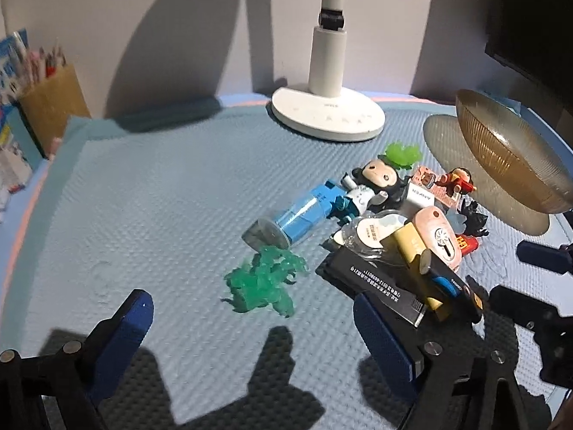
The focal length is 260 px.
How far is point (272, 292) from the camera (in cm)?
15.9
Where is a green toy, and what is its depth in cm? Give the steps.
Location: (255, 284)
Endpoints: (263, 307), (269, 246)
Size in the image = √((269 − 263)² + (307 − 246)²) = 61 px
Physical size ≈ 4.1 cm
Depth = focal length × physical size ÷ size in the image = 260 × 4.1 ÷ 61 = 17.5 cm
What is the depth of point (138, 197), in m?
0.23
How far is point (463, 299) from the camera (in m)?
0.13
